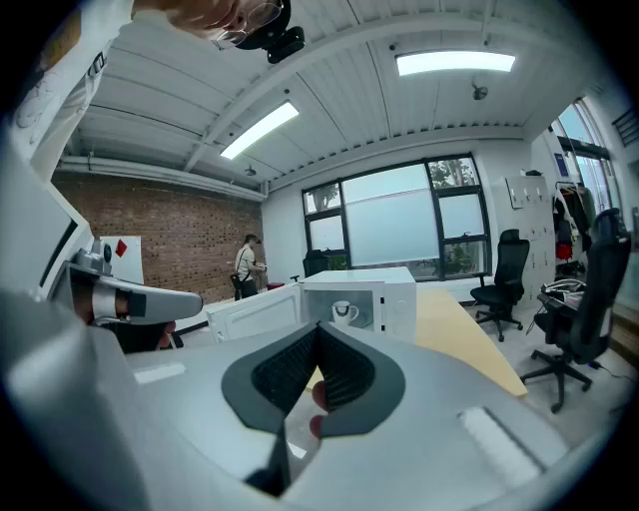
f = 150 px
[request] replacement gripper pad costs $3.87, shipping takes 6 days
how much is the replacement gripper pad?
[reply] the replacement gripper pad costs $3.87.
[request] What's the camera's distance to the spot at (383, 160)?
[reply] 7.9 ft
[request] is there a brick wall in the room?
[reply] yes, on the left
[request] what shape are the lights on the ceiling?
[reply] long, thin rectangles
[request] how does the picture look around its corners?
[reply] the corners are dark because of the round fisheye view.
[request] At what distance from the camera does the spot at (295, 239) appear?
[reply] 11.2 ft
[request] how far away is the spot at (392, 138) from the camera in this shot
[reply] 6.8 ft
[request] How far into the scene is the cup at (341, 311), counting from the camera?
[reply] 1.9 ft
